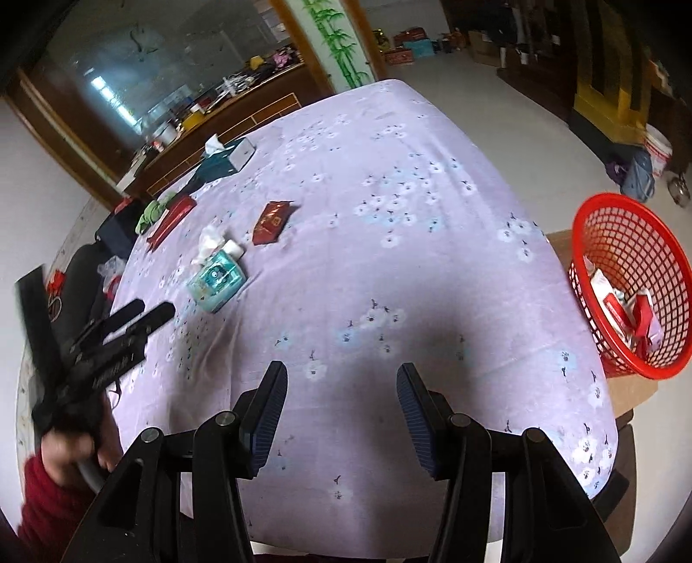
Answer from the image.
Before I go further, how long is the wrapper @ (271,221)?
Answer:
7.3 cm.
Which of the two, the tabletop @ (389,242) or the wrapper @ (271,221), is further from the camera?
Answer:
The wrapper.
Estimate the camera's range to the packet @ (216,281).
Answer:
33.0 cm.
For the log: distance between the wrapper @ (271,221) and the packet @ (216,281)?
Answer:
11.1 cm.
